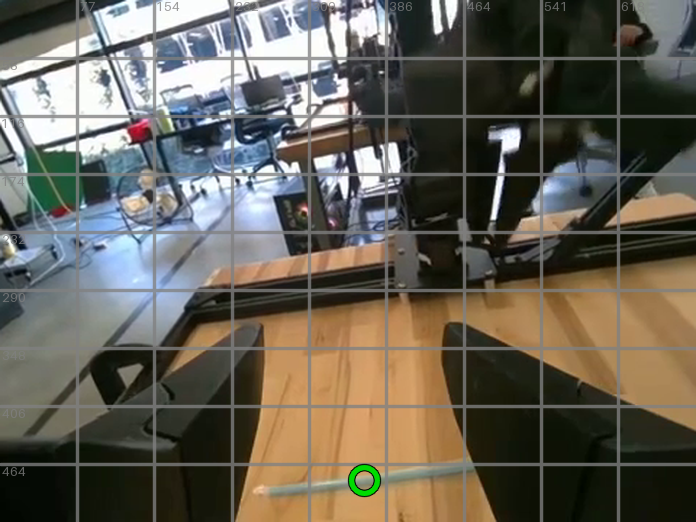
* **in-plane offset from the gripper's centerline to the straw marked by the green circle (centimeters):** 3.1 right, 24.2 down
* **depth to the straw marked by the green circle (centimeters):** 38.5
